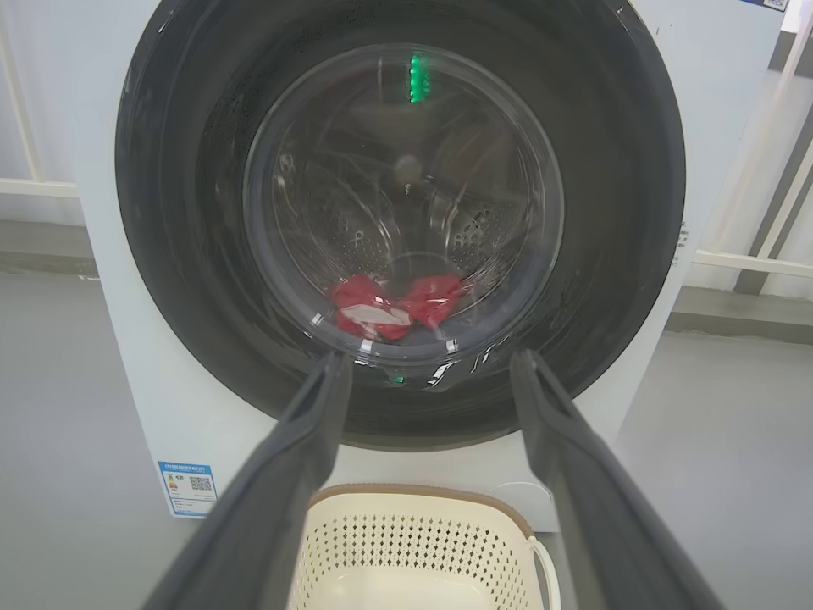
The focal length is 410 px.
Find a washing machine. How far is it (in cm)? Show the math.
Pixel: (401, 180)
Edges: (97, 265), (688, 265)
Apparent size = 688 - 97 = 591 px
Physical size ≈ 58.8 cm
Distance from the camera = focal length · physical size / apparent size = 410 · 58.8 / 591 = 40.8 cm
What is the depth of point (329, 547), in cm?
51.5
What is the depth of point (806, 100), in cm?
121.7
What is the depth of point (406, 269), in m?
0.484
